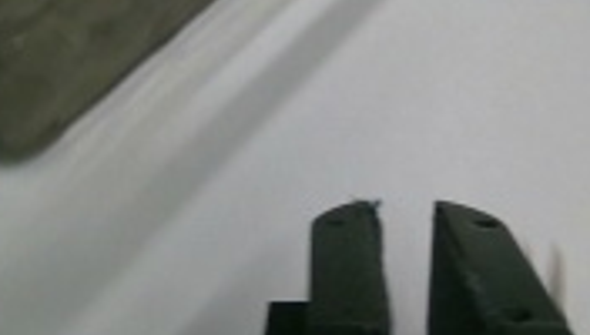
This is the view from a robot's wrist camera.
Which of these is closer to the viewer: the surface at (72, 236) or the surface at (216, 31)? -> the surface at (72, 236)
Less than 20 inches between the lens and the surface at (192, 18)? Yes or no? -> yes
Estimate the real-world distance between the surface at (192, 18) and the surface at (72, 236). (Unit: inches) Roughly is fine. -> 2 inches
